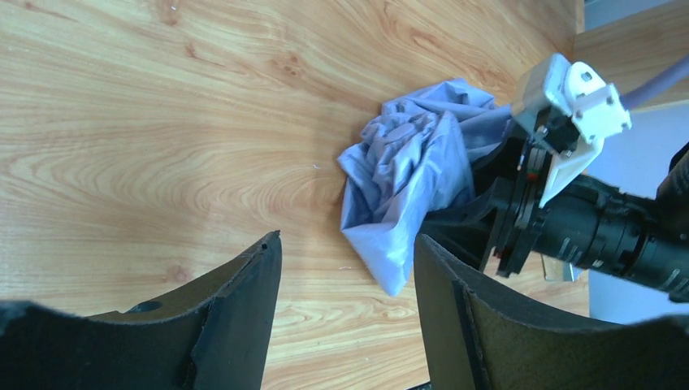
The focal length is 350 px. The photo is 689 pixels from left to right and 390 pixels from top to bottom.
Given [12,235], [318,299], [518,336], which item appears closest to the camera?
[518,336]

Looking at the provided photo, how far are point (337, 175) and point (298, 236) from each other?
0.06m

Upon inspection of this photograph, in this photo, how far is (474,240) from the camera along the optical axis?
0.27 m

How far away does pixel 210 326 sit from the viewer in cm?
7.0

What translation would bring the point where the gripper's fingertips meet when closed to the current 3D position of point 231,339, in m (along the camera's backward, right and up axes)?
(0.067, -0.027, -0.016)

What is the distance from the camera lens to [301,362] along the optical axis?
26.4cm

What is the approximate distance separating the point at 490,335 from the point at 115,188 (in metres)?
0.20

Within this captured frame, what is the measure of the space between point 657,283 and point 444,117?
17.1 centimetres

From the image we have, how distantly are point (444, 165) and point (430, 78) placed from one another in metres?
0.17

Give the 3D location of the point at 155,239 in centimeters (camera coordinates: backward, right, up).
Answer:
(-20.5, -11.5, -2.4)

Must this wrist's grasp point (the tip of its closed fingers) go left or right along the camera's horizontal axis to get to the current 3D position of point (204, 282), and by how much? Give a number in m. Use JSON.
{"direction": "left", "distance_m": 0.037}

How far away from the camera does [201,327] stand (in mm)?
66

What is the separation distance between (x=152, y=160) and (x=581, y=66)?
249mm

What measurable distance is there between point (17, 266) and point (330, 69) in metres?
0.24

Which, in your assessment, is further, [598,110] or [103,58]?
[103,58]

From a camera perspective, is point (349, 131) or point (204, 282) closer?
point (204, 282)

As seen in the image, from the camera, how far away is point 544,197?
0.704 feet

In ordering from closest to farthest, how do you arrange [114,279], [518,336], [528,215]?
[518,336] < [114,279] < [528,215]

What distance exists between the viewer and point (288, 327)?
10.19 inches

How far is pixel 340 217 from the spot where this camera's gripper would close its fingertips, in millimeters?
146

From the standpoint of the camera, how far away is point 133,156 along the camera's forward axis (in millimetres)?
200

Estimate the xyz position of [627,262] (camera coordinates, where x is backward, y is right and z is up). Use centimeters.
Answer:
(-22.1, 17.6, -4.0)

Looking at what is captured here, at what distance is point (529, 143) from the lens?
0.24m

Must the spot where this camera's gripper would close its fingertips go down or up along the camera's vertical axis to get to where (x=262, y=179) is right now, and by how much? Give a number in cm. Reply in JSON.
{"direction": "up", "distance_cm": 3.1}

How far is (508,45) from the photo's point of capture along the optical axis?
1.670 feet

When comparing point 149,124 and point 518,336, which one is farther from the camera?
point 149,124

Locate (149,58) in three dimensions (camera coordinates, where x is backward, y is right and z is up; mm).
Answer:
(-207, -120, 83)
